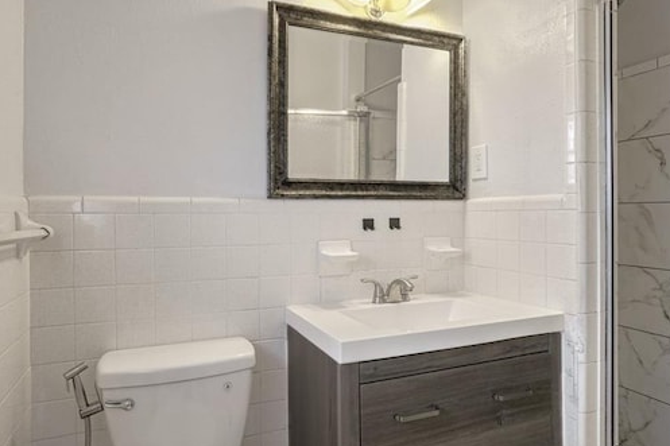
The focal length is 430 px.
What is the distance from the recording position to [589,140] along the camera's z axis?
1.37 m

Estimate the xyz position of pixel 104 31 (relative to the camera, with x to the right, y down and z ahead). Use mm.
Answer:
(-736, -611, 1334)

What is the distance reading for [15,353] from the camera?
3.75ft

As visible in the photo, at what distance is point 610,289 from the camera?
54.9 inches

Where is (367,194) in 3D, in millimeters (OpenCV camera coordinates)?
(123, -110, 1667)

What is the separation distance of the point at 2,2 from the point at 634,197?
248 cm

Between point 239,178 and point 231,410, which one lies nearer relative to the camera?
point 231,410

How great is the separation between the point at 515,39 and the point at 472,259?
86 cm

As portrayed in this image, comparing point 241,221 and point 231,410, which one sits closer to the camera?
point 231,410

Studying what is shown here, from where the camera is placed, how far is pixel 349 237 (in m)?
1.66

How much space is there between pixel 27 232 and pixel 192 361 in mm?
545

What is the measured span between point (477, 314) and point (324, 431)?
0.66m

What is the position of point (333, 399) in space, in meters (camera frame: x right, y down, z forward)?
(-0.01, 0.48, 1.19)

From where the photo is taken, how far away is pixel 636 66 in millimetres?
2006

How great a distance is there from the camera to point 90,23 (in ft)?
4.33

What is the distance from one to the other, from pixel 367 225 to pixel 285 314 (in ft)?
1.51

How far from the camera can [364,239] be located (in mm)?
1685

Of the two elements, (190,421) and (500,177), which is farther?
(500,177)

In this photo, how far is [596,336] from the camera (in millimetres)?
1400

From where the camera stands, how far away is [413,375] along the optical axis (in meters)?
1.22

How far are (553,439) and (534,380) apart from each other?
0.21 m
